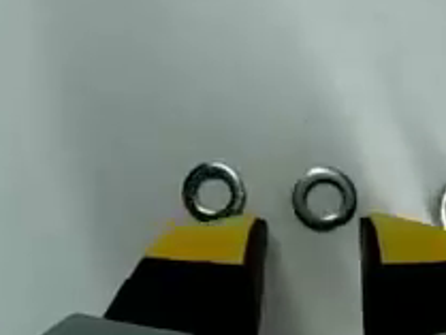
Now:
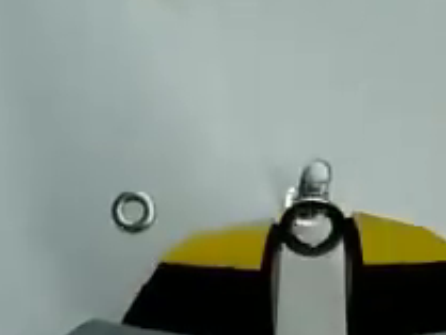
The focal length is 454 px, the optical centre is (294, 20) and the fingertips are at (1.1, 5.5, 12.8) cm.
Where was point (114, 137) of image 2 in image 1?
[194, 72]
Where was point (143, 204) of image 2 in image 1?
[228, 182]
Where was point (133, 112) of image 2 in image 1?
[223, 38]
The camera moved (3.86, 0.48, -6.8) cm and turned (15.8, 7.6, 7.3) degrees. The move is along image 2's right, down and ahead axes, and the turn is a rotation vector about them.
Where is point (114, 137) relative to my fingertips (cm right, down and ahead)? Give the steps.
Same point in image 1: (194, 72)
Lens distortion: too large to triangulate
Depth ≈ 19.7 cm
Right of the camera ≈ -8.5 cm
Down from the camera ≈ 5.5 cm
From the fingertips = (right, down, depth) - fingertips = (-8.5, 5.5, 19.7) - (1.1, 5.5, 12.8) = (-9.6, 0.0, 6.9) cm
If I closed now, would that point be between the fingertips? no
